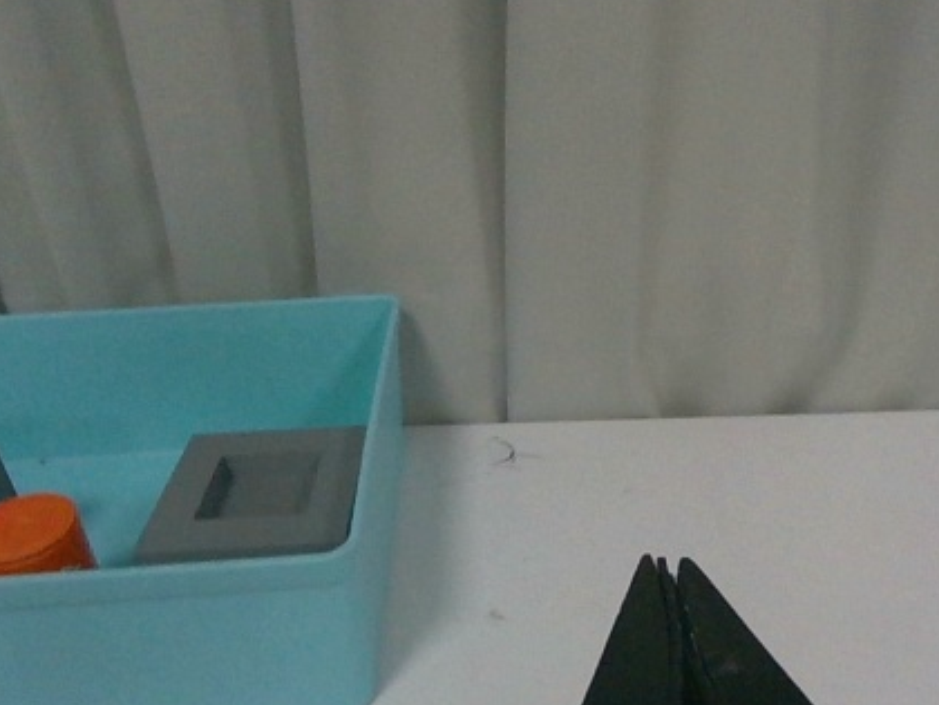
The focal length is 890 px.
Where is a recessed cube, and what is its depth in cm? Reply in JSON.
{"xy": [249, 493], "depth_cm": 43.0}
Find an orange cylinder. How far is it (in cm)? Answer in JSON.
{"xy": [30, 533], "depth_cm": 39.0}
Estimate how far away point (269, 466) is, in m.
0.44
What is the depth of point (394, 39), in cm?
46.2
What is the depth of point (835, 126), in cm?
50.4
